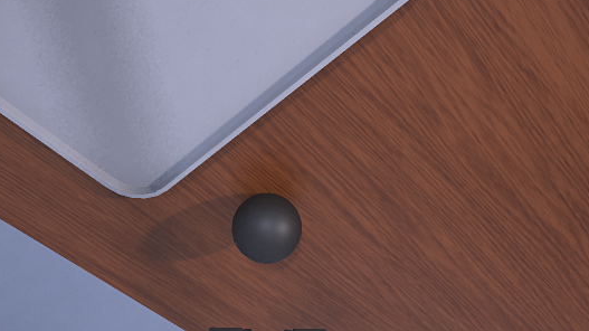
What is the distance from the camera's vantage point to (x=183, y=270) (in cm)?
42.3

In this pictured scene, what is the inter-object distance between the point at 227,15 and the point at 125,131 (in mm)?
108

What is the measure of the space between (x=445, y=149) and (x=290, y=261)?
154 mm

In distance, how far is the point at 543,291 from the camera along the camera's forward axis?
0.442 m

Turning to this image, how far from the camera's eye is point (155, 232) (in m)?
0.396

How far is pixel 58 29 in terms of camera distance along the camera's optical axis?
292 millimetres

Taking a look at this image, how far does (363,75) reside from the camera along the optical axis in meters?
0.316

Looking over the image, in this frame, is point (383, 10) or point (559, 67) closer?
point (383, 10)

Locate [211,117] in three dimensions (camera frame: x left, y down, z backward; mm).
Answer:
(54, -31, -330)

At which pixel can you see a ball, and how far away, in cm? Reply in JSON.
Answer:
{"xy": [266, 228], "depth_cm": 33.5}

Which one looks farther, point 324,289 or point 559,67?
point 324,289

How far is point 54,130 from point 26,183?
0.198ft

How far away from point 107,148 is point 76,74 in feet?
0.184

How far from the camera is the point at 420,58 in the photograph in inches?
12.20

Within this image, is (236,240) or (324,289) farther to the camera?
(324,289)

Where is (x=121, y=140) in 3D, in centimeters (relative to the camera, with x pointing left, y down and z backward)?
(11.7, -1.7, -33.9)

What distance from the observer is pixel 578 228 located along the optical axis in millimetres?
397

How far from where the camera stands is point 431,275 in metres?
0.429

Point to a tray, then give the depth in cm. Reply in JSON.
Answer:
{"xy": [158, 54], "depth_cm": 30.2}
